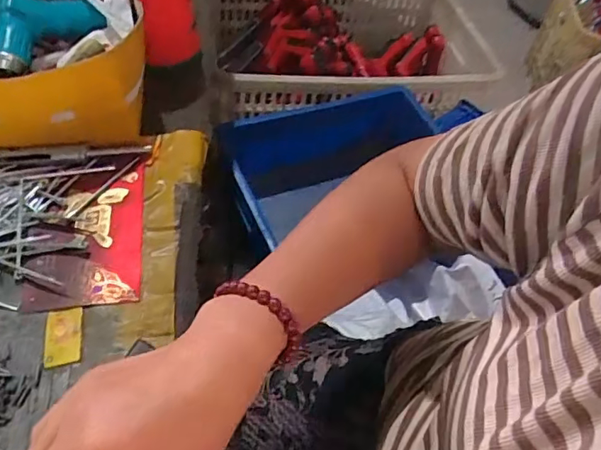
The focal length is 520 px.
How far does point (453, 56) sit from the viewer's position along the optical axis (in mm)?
1414

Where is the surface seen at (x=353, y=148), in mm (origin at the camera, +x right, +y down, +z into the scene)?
(118, -170, 1166)

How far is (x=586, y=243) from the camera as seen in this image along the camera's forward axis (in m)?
0.273

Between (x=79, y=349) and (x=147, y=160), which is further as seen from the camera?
(x=147, y=160)

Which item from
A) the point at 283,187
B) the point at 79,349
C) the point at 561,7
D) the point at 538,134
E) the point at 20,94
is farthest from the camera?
the point at 561,7

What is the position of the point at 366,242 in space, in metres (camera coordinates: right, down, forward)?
(0.049, 0.013, 0.393)

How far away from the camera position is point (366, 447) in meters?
0.483

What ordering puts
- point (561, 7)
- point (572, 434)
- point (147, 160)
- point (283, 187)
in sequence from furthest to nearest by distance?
1. point (561, 7)
2. point (283, 187)
3. point (147, 160)
4. point (572, 434)

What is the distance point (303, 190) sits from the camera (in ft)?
3.633

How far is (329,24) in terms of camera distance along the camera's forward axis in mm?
1398

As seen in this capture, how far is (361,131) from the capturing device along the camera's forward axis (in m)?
1.144

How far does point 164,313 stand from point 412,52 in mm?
1247

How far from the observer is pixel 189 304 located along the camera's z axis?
1.306 feet

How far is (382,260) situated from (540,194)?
0.436ft

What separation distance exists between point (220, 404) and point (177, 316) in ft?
0.430

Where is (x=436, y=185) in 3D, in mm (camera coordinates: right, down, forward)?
(92, -27, 357)

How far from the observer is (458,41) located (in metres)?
1.406

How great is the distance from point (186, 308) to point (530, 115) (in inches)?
10.64

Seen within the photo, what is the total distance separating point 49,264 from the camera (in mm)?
408

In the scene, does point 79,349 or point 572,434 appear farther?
point 79,349

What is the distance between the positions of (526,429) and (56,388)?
29.1 centimetres

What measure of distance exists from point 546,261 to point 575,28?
1597 millimetres
